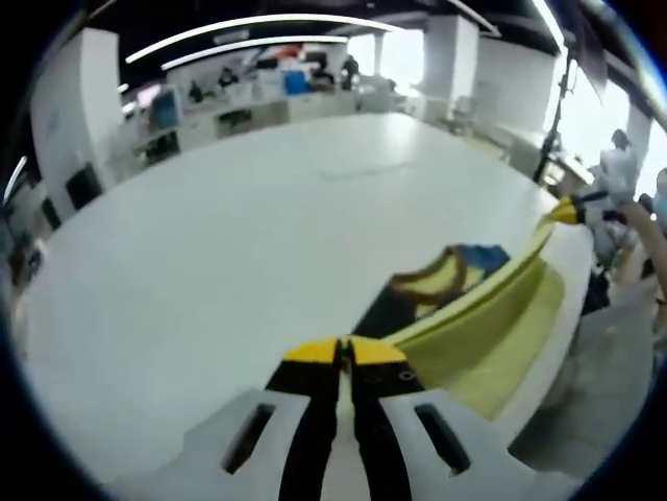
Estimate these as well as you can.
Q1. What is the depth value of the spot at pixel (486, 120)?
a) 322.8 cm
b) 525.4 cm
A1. a)

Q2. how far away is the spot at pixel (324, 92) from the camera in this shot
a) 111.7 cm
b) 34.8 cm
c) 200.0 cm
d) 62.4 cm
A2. c)

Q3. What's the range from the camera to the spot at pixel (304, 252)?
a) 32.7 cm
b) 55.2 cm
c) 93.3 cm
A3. a)

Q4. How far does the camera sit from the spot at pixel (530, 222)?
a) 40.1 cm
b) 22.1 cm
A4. a)

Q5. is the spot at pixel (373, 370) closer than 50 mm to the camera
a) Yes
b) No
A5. b)

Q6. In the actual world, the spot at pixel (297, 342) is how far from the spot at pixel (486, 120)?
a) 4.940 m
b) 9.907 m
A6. a)

